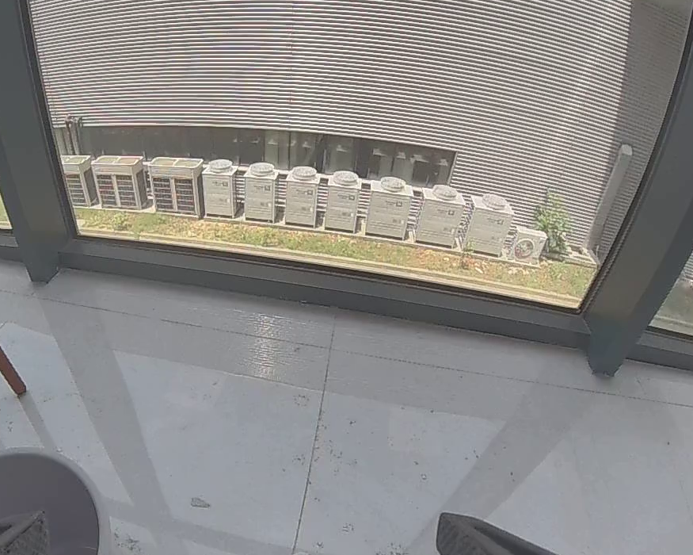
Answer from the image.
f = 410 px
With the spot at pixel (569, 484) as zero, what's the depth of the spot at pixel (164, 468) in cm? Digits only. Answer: -9.2
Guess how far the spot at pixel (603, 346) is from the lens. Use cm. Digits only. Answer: 87.2
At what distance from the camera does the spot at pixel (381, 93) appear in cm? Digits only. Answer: 77.9
